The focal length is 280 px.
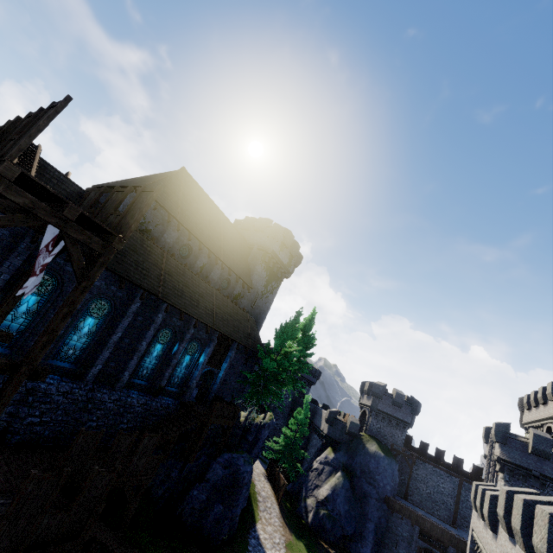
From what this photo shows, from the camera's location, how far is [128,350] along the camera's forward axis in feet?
56.4

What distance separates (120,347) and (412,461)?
120 ft

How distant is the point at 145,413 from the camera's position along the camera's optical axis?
60.1 feet

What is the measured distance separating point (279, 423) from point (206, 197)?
41575 mm

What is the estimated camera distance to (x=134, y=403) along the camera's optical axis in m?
17.5

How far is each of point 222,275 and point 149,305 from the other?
390 inches

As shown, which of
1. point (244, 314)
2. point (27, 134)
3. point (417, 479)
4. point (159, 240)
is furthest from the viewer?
point (417, 479)

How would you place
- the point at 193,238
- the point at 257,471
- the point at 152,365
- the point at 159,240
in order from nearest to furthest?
the point at 152,365, the point at 159,240, the point at 193,238, the point at 257,471

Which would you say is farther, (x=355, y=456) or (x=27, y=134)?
(x=355, y=456)

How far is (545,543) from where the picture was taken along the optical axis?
8.62 meters

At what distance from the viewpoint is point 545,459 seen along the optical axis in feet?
81.9

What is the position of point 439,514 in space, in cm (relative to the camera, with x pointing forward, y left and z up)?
(3341, -1968, -2876)

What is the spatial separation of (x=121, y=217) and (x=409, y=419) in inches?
1669

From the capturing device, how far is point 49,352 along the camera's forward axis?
541 inches

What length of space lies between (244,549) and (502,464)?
25.8 m

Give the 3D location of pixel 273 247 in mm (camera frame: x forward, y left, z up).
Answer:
(32094, 351, 3360)

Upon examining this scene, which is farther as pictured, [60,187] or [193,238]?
[193,238]

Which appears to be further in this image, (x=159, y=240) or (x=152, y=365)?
(x=159, y=240)

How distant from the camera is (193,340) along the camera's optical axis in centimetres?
2128

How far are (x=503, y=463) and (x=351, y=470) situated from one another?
15.4 m

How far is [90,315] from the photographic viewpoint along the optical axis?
1511 centimetres

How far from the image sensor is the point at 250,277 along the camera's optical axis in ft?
102

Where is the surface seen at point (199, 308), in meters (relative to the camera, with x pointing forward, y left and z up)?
(21.41, 5.99, -2.44)
